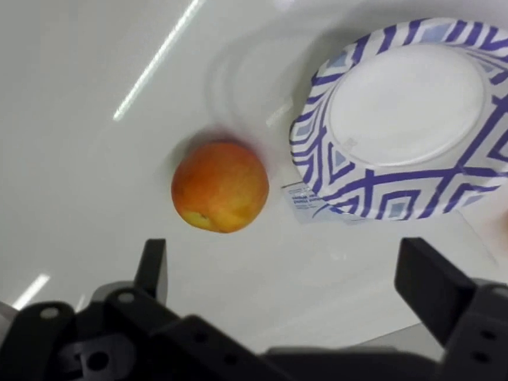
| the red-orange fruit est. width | 8cm |
